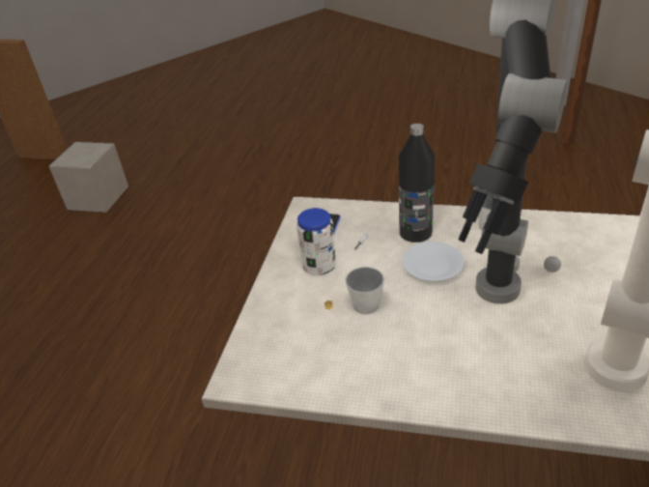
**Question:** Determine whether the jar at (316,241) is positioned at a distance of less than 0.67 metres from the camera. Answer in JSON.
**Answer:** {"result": false}

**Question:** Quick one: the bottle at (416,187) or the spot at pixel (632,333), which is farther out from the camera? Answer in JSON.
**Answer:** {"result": "bottle at (416,187)"}

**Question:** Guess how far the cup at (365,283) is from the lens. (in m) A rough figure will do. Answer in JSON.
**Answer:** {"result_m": 1.4}

